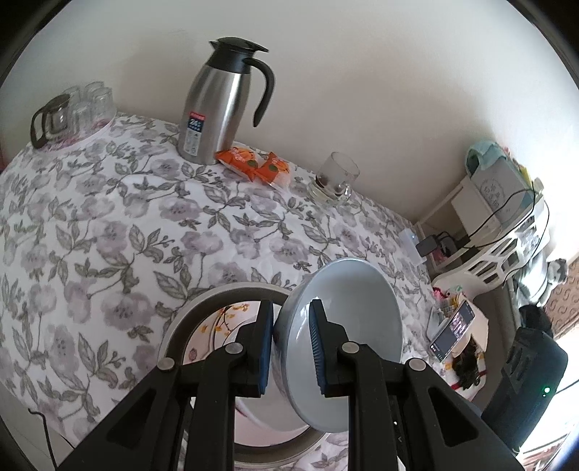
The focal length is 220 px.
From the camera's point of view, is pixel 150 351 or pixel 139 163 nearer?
pixel 150 351

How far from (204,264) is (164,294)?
0.080m

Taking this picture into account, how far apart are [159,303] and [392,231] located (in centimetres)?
61.9

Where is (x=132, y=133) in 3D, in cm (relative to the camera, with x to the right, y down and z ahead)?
(-38.6, -28.6, 39.2)

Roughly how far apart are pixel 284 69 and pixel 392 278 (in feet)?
1.859

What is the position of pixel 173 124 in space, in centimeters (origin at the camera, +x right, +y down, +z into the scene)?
(-30.7, -33.4, 46.7)

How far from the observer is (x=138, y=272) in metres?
0.269

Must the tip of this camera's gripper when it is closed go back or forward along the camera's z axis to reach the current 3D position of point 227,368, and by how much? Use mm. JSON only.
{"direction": "back", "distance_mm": 66}

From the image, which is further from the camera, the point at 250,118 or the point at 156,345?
the point at 250,118

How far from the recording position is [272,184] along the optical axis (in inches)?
18.25

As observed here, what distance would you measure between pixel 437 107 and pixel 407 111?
103 millimetres

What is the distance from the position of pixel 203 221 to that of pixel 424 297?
583mm

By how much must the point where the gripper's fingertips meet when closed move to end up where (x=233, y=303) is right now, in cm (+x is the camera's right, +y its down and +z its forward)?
(-6.5, 3.0, 12.4)

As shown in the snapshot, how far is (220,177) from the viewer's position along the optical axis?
1.425 feet

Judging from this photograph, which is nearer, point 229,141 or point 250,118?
point 229,141

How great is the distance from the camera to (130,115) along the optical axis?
420mm

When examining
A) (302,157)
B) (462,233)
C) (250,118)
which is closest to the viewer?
(250,118)

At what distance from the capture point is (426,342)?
443 millimetres

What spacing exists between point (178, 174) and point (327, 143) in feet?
1.281

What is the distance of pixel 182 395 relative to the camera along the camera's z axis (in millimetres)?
61

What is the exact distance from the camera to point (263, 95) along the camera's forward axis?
13.02 inches

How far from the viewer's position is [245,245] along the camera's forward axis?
1.229ft

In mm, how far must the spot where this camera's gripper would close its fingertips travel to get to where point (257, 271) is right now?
234

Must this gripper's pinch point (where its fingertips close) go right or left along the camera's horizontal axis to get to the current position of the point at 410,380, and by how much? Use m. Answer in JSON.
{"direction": "right", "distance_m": 0.041}

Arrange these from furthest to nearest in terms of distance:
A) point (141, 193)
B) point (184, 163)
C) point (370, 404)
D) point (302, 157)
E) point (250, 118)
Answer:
point (302, 157)
point (250, 118)
point (184, 163)
point (141, 193)
point (370, 404)

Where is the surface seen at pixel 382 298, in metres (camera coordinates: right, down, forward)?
(0.068, 0.036, 0.148)

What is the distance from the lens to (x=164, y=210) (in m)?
0.338
